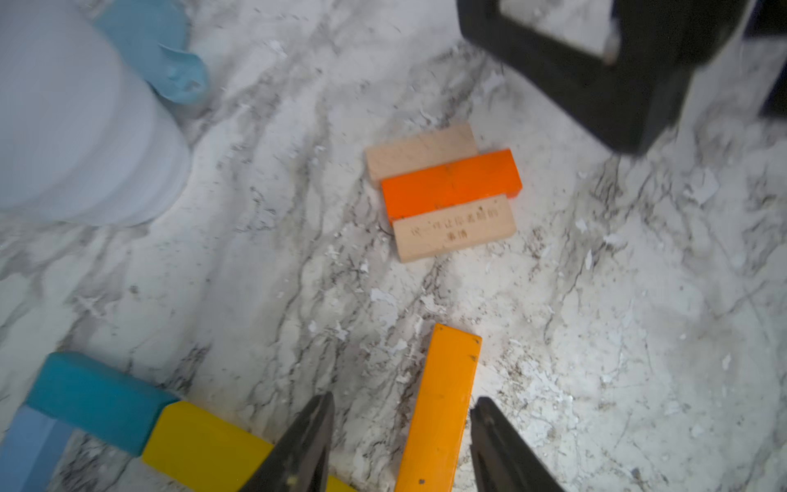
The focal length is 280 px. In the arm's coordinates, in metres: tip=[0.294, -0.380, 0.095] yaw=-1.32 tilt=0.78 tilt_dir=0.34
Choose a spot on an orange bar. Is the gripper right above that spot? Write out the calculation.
Orange bar: at (446, 395)
Where the gripper would land: (408, 378)
Gap right in the picture ≈ 0.022 m
Gap up in the picture ≈ -0.007 m
Picture right, in the arm's axes = (cos(yaw), sin(yaw)) = (cos(-1.32), sin(-1.32)) = (0.248, -0.969)
Picture up, in the arm's axes = (-sin(yaw), cos(yaw)) = (0.969, 0.248)
Move = gap right · picture right + gap up · picture up = 0.022 · (0.248, -0.969) + (-0.007) · (0.969, 0.248) = (-0.001, -0.023) m
Goal = tip + move = (0.294, -0.380) + (-0.001, -0.023) = (0.293, -0.403) m
Length of the move = √((-0.001)² + (-0.023)²) = 0.023 m
Lined up (within 0.02 m)? 0.023 ≥ 0.02, so no
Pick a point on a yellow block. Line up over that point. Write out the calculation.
Yellow block: at (204, 446)
Where the gripper would land: (408, 378)
Gap right in the picture ≈ -0.112 m
Gap up in the picture ≈ -0.031 m
Picture right, in the arm's axes = (cos(yaw), sin(yaw)) = (cos(-1.32), sin(-1.32)) = (0.248, -0.969)
Picture up, in the arm's axes = (-sin(yaw), cos(yaw)) = (0.969, 0.248)
Move = gap right · picture right + gap up · picture up = -0.112 · (0.248, -0.969) + (-0.031) · (0.969, 0.248) = (-0.058, 0.101) m
Goal = tip + move = (0.294, -0.380) + (-0.058, 0.101) = (0.236, -0.279) m
Length of the move = √((-0.058)² + 0.101²) = 0.116 m
Lined up already (within 0.02 m)? 0.116 ≥ 0.02, so no
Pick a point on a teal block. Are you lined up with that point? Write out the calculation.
Teal block: at (94, 400)
Where the gripper would land: (408, 378)
Gap right in the picture ≈ -0.191 m
Gap up in the picture ≈ -0.011 m
Picture right, in the arm's axes = (cos(yaw), sin(yaw)) = (cos(-1.32), sin(-1.32)) = (0.248, -0.969)
Picture up, in the arm's axes = (-sin(yaw), cos(yaw)) = (0.969, 0.248)
Move = gap right · picture right + gap up · picture up = -0.191 · (0.248, -0.969) + (-0.011) · (0.969, 0.248) = (-0.058, 0.182) m
Goal = tip + move = (0.294, -0.380) + (-0.058, 0.182) = (0.236, -0.198) m
Length of the move = √((-0.058)² + 0.182²) = 0.191 m
Lined up (within 0.02 m)? 0.191 ≥ 0.02, so no
